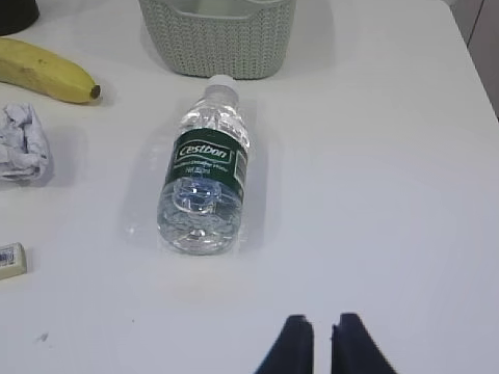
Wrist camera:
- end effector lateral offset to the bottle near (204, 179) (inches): left: 3
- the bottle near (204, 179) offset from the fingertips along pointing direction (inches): 10
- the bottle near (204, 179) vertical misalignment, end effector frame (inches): down: 2
